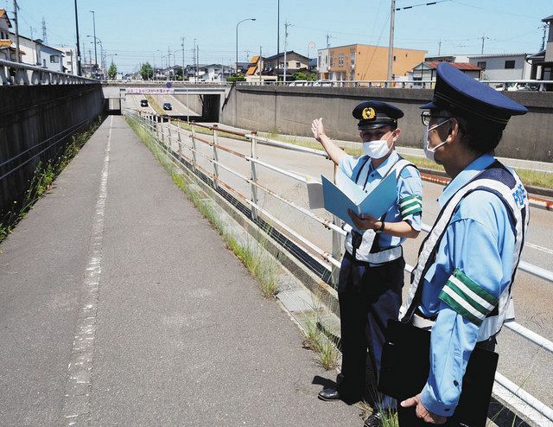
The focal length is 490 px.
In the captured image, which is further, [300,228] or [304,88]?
[304,88]

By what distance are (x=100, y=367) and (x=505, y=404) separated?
279cm

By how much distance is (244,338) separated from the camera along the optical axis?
163 inches

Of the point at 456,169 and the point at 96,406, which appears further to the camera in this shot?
the point at 96,406

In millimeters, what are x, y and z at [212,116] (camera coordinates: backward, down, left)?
(-77688, -15275, 9980)

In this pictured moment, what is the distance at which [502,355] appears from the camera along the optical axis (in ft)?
14.0

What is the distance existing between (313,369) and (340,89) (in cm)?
3477

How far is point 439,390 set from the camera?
5.67 ft

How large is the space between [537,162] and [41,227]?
19.1m

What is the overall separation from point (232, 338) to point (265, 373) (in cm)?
64

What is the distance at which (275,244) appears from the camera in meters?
6.45

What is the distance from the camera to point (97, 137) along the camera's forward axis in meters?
26.9

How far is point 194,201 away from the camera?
9398 mm

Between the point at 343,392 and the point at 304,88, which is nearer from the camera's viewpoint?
the point at 343,392

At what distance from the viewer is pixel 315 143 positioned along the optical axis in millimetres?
31719

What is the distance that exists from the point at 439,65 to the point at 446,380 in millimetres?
1211

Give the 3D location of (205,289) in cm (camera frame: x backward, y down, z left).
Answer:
(-527, 81, 76)

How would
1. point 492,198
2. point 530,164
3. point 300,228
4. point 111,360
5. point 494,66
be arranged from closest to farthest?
point 492,198, point 111,360, point 300,228, point 530,164, point 494,66

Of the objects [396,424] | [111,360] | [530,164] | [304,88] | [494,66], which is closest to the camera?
[396,424]

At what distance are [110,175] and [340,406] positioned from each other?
1189 cm

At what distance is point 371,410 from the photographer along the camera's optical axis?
3135mm

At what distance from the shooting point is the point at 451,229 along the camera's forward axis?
5.65 ft

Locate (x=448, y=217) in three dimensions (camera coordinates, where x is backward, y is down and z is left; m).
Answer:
(-1.76, 0.01, -0.61)
